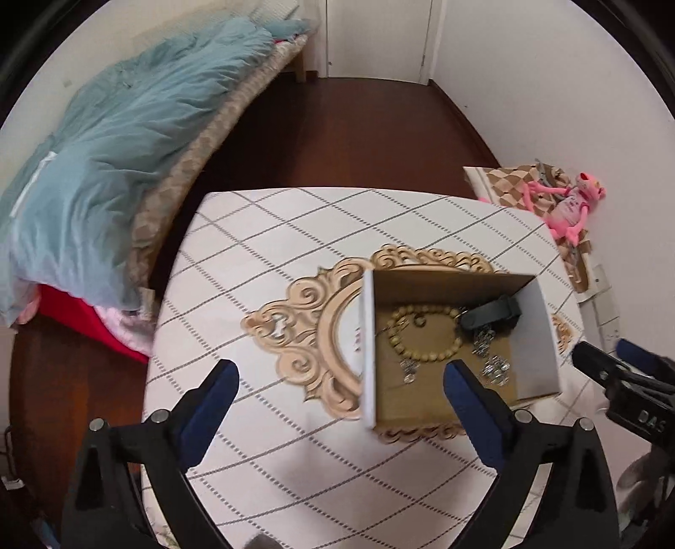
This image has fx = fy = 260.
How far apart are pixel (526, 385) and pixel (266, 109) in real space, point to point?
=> 183 cm
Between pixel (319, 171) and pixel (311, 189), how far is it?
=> 77 cm
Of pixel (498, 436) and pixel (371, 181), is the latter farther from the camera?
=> yes
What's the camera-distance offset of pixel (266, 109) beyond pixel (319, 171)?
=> 32 cm
